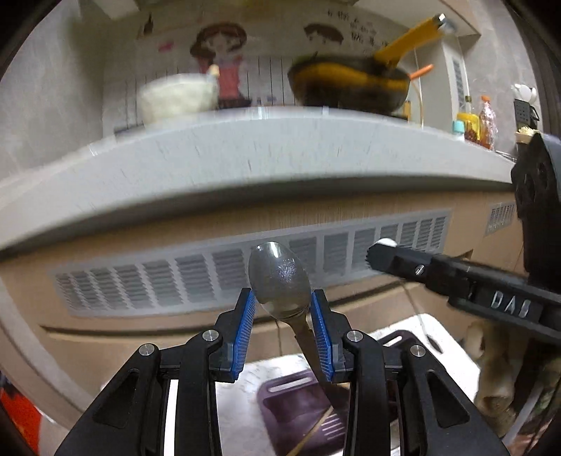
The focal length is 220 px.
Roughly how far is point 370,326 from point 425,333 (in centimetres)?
12.2

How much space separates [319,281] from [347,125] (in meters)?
0.163

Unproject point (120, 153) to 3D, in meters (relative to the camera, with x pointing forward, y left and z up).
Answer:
(0.115, 0.117, 0.061)

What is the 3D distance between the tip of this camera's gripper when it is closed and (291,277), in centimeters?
1.8

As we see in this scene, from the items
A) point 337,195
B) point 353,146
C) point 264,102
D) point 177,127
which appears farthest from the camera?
point 264,102

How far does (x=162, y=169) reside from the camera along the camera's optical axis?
0.130 m

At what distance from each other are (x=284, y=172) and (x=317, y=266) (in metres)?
0.112

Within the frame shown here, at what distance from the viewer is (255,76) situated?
1.887 feet

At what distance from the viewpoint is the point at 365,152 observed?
0.534 feet

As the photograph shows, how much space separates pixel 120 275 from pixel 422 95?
1.232m

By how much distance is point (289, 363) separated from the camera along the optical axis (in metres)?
0.276

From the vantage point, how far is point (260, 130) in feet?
0.452

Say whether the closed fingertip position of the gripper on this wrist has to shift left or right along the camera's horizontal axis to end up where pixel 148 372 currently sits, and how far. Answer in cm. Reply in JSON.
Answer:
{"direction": "left", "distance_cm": 4.5}

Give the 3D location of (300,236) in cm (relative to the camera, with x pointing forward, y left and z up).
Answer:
(20.7, -1.8, 0.0)

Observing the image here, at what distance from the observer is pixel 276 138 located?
0.143 meters

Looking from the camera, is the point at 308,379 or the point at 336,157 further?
the point at 308,379

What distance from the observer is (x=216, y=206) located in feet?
0.575

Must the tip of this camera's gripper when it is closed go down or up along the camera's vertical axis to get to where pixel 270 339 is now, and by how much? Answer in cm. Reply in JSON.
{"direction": "down", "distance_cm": 9.9}

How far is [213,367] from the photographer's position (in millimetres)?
65

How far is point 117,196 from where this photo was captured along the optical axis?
0.127m

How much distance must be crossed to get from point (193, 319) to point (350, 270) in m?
0.187

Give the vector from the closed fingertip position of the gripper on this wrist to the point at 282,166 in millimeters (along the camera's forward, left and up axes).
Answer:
(22, -1, 86)

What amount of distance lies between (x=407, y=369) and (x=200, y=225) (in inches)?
6.96

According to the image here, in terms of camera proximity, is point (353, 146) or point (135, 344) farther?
point (135, 344)

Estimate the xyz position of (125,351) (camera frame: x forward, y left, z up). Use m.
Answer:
(0.216, 0.222, -0.163)

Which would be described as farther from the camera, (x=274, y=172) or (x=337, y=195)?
(x=337, y=195)

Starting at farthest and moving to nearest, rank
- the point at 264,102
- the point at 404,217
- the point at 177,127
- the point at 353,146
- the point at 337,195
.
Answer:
the point at 264,102 → the point at 404,217 → the point at 337,195 → the point at 353,146 → the point at 177,127
